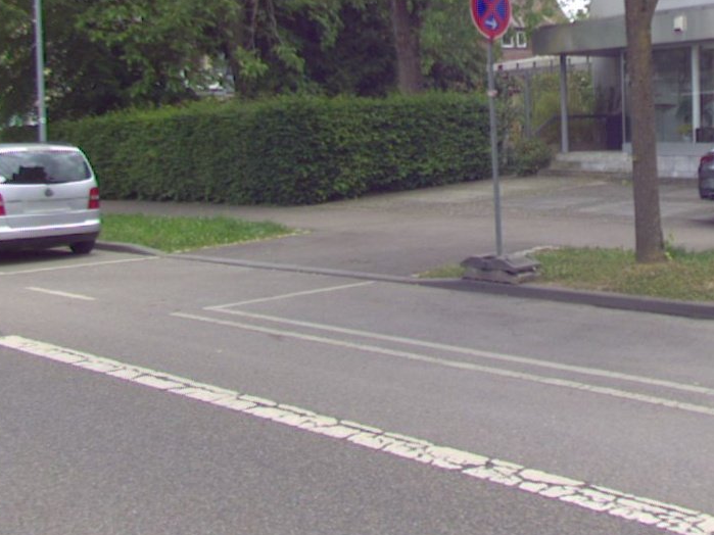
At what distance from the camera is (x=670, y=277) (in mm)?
9155

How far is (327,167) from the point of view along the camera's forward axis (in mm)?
21164

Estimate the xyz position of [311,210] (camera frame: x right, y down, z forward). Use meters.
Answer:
(-0.84, -1.10, 20.29)

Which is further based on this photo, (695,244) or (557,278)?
(695,244)

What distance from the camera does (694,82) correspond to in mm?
19708

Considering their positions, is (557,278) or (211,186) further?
(211,186)

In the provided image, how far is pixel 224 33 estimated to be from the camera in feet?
102

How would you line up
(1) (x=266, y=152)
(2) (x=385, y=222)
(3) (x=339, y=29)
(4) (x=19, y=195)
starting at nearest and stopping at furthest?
(4) (x=19, y=195), (2) (x=385, y=222), (1) (x=266, y=152), (3) (x=339, y=29)

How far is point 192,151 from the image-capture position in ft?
78.5

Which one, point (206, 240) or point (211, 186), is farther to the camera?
point (211, 186)

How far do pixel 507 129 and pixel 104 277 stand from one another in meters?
14.1

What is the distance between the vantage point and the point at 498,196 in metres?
19.6

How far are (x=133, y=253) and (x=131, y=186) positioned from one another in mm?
11647

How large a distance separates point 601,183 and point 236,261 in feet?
32.0

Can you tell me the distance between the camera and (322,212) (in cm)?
1969

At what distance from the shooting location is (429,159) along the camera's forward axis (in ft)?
73.7

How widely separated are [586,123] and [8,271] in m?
14.8

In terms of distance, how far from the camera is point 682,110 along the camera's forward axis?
67.0 ft

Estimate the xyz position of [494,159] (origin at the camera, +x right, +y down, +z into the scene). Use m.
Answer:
(3.33, -2.49, 24.30)

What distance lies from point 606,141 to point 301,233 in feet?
37.1

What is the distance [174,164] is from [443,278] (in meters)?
15.1

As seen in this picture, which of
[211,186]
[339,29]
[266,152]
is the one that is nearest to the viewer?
[266,152]

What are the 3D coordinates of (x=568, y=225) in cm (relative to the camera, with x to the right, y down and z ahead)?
(307, -58, 1460)
